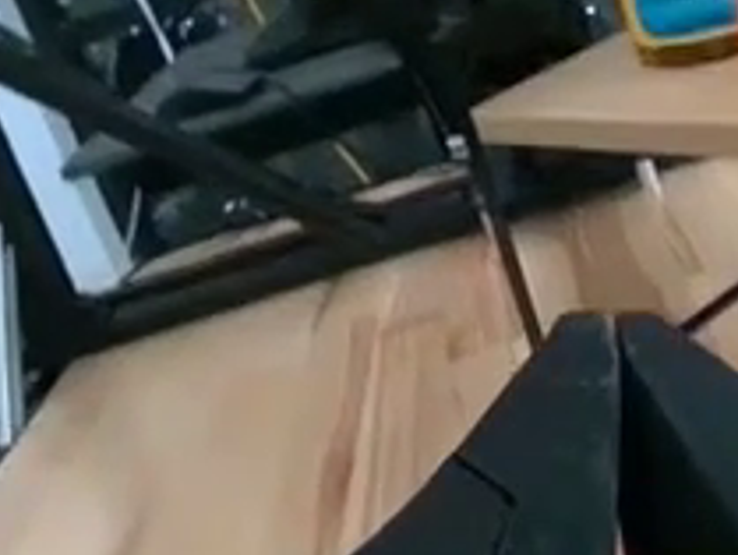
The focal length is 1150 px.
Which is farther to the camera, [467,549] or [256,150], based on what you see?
[256,150]

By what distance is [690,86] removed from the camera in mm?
386

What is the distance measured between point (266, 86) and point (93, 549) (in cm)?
73.6

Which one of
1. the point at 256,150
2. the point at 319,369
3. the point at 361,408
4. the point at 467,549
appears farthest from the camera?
the point at 256,150

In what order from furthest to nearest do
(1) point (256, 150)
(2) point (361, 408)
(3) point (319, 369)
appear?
(1) point (256, 150) → (3) point (319, 369) → (2) point (361, 408)

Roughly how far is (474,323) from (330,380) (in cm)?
8.4

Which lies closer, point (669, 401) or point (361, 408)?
point (669, 401)

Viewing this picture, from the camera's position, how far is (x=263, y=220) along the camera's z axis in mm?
932

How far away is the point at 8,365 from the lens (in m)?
0.758

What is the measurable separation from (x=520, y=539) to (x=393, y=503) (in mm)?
440

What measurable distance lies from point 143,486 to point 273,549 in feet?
0.418

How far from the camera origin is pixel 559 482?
71mm

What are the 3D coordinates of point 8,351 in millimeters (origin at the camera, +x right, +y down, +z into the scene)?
(-223, 44, 764)

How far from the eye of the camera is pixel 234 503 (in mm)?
551

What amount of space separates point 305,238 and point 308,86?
405mm

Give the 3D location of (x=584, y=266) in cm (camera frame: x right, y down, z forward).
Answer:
(12.4, -0.6, 64.8)

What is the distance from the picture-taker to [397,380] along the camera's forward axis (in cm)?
60.5

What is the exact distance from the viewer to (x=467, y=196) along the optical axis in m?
0.790

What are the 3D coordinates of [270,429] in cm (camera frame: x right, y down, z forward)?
(-4.8, 7.6, 60.9)

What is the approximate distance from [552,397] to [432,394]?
19.44 inches

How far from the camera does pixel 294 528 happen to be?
0.510m

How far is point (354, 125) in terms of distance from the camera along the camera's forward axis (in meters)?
1.206
